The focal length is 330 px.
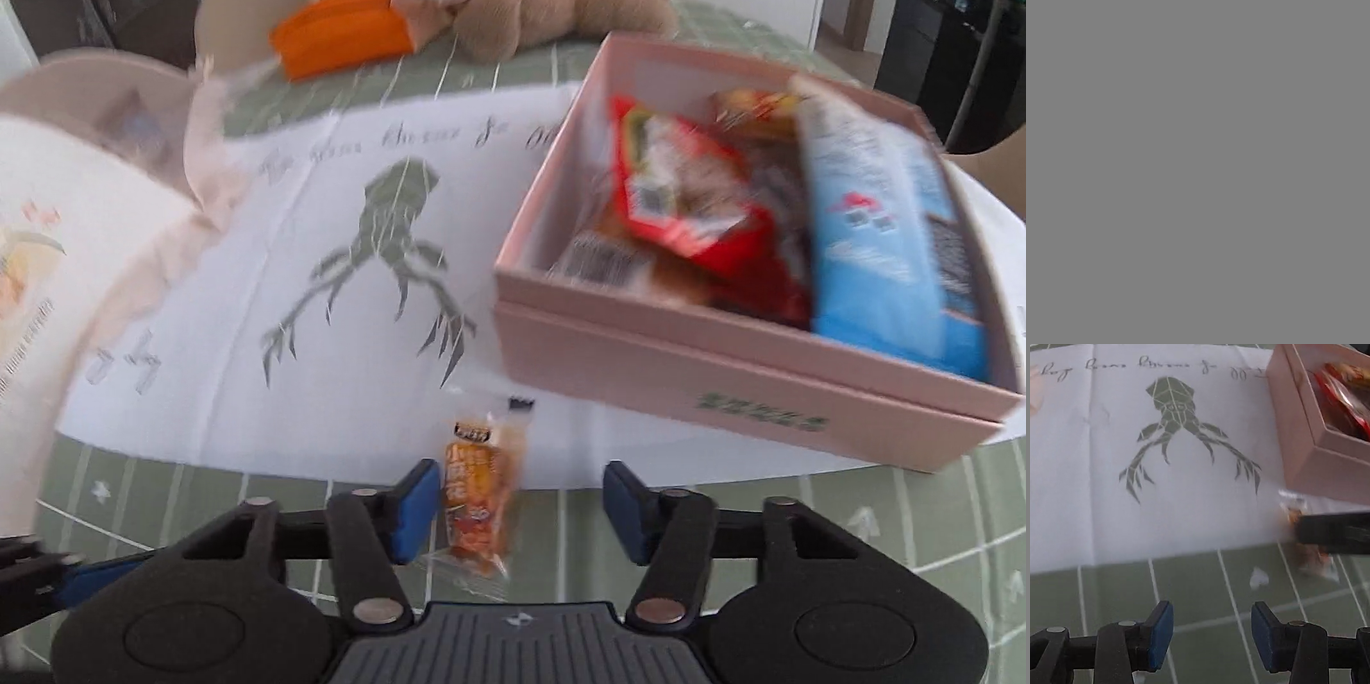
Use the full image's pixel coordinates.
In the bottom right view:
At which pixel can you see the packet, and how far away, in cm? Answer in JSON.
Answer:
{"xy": [1310, 557], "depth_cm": 23.0}

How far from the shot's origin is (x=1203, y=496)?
0.802 ft

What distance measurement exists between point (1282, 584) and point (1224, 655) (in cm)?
6.4

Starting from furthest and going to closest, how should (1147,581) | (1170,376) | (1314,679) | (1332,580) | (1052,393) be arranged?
(1170,376) → (1052,393) → (1332,580) → (1147,581) → (1314,679)

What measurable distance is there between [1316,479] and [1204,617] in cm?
14.0

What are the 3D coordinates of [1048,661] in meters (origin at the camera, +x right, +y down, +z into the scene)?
(-0.039, 0.037, 0.071)

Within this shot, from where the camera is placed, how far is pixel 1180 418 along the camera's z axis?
0.288m

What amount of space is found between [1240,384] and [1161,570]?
237mm

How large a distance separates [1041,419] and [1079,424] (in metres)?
0.039

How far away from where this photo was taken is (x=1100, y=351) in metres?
0.341

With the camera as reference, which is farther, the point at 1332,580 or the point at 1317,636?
the point at 1332,580

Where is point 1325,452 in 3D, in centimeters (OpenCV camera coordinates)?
(9.1, -4.6, 22.4)

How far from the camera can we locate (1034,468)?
9.15 inches

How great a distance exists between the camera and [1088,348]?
34.3cm

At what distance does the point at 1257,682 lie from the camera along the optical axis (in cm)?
17.3

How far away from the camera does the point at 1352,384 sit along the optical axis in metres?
0.323

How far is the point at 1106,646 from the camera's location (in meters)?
0.084

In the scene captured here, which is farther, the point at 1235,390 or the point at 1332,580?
the point at 1235,390
